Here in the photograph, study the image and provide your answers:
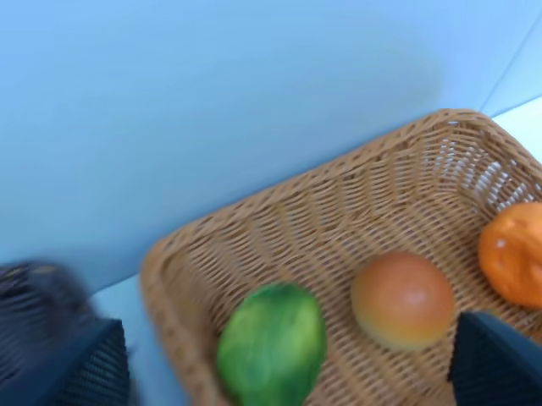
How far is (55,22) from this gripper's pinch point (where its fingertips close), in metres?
0.160

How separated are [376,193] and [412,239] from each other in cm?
4.6

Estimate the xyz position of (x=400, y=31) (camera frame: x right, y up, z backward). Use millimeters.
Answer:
(76, 106, -314)

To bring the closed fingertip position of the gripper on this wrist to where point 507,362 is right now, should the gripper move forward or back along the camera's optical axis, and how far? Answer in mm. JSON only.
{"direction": "back", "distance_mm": 26}

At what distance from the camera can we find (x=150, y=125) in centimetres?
27.6

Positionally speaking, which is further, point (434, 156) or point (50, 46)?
point (434, 156)

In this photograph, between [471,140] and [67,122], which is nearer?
[67,122]

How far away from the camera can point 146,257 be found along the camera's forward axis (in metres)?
0.323

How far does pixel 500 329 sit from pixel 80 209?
0.843 ft

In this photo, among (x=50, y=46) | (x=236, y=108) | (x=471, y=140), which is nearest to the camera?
(x=50, y=46)

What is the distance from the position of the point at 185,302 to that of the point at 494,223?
8.60 inches

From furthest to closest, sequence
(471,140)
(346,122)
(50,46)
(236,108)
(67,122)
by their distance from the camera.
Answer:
(471,140) > (346,122) > (236,108) > (67,122) > (50,46)

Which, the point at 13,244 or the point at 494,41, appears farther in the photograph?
the point at 494,41

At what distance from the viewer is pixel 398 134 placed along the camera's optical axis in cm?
38.2

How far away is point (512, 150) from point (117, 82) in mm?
284

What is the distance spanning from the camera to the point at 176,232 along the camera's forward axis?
0.333 meters

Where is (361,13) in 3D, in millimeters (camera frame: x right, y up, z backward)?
(47, 106, -284)

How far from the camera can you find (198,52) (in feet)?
0.826

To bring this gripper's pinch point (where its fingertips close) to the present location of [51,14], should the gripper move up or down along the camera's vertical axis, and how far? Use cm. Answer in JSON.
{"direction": "up", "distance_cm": 10.5}

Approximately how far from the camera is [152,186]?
0.318 metres

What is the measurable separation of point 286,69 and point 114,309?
20.7 centimetres

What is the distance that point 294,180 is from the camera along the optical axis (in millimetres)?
357

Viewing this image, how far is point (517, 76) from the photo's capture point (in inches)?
17.37

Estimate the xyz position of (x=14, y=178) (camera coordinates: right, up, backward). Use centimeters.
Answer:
(-13.1, 1.4, -26.1)

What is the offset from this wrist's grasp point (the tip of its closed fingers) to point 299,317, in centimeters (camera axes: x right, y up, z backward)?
(1.0, -3.2, -16.4)

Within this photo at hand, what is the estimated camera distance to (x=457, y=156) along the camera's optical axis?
1.342ft

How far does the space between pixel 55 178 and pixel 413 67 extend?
9.38 inches
